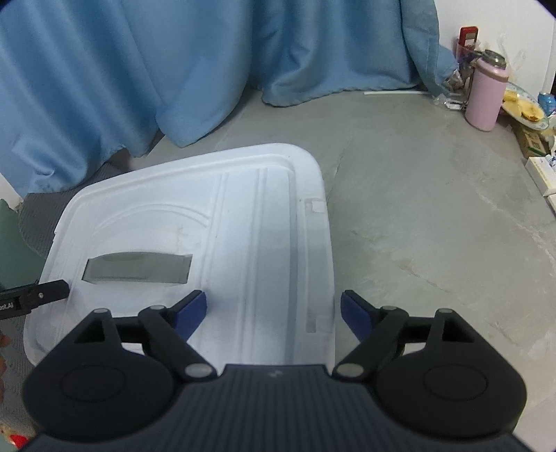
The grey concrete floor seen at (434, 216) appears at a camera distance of 34.4 centimeters.
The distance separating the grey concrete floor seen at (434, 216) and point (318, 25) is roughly 44.9 centimeters.
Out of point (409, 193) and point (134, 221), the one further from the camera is point (409, 193).
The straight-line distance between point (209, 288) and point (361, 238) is 25.9 centimeters.
